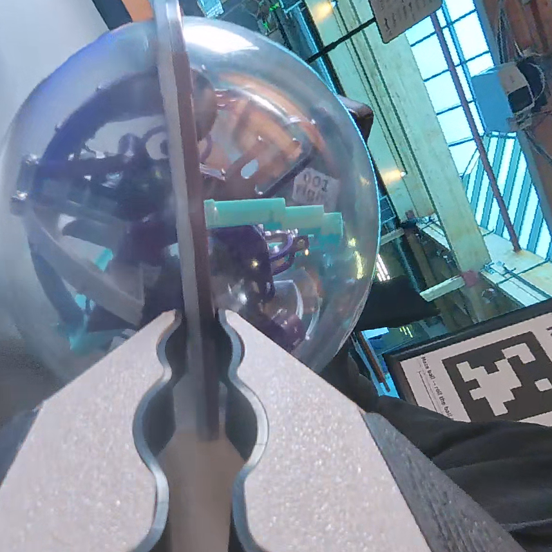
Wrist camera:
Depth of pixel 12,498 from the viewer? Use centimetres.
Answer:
6.9 centimetres
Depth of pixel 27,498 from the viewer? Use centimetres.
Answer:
6.9 centimetres
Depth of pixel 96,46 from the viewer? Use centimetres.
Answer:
16.1 centimetres
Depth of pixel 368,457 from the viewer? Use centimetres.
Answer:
8.5 centimetres
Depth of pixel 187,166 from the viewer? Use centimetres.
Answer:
13.3 centimetres
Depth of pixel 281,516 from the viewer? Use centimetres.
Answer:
7.2 centimetres
